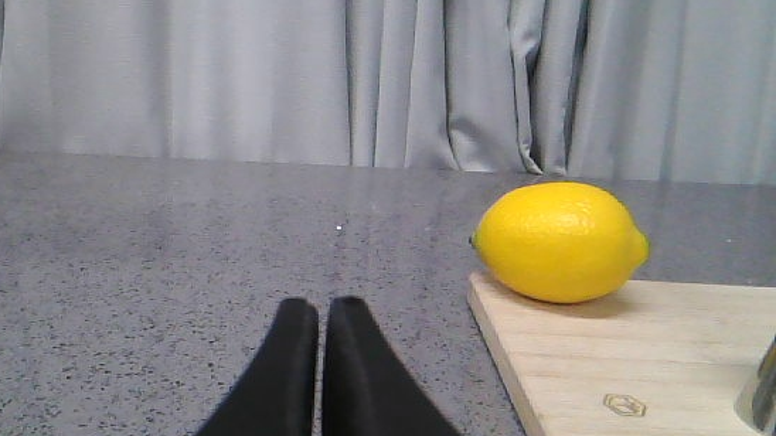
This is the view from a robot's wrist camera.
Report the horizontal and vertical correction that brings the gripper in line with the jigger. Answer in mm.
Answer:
It needs 182 mm right and 131 mm down.
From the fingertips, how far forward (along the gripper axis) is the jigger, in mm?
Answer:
138 mm.
